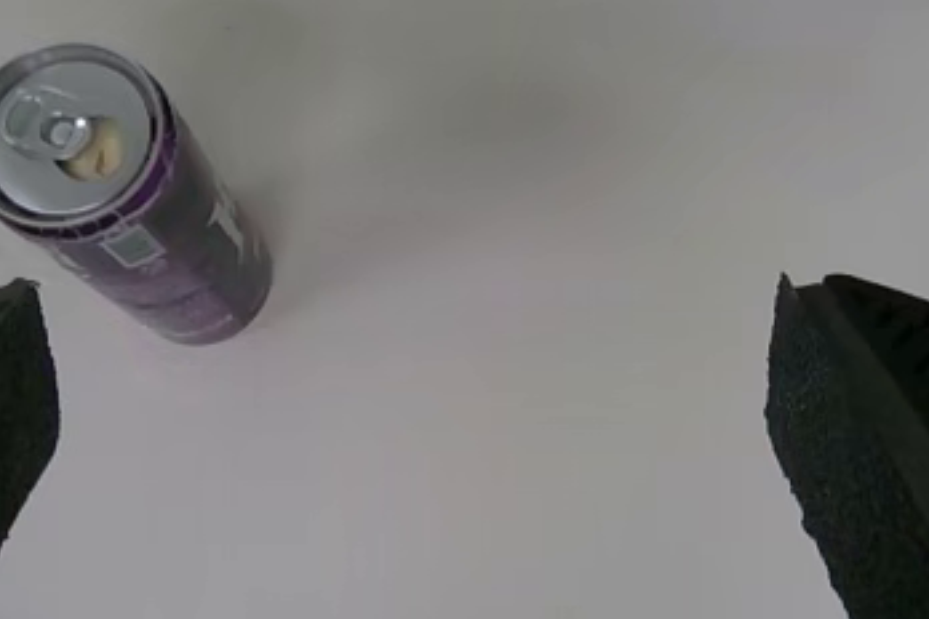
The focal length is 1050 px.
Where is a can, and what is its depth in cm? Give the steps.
Pixel: (86, 161)
Edge pixels: (70, 268), (178, 118)
Size in the image = sqrt((178 - 70)^2 + (268 - 118)^2) = 185 px
True size: about 5.3 cm
Depth = focal length * true size / size in the image = 1050 * 5.3 / 185 = 30.1 cm
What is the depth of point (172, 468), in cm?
40.5
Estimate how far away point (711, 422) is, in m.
0.414
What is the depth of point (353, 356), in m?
0.419
